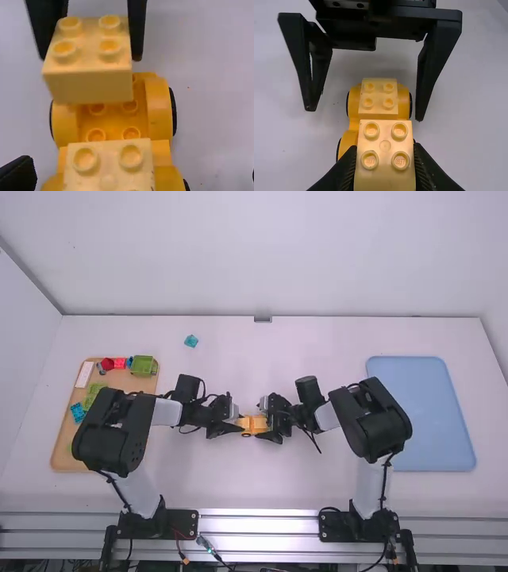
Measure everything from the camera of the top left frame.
Prompt: Check: the seated block @ <108, 180> lies to the left of the end effector? (Y/N)
Response: Y

Prompt: From this vantage point, how far off is the seated block @ <108, 180>? Use centimetres.
Response: 7.5 centimetres

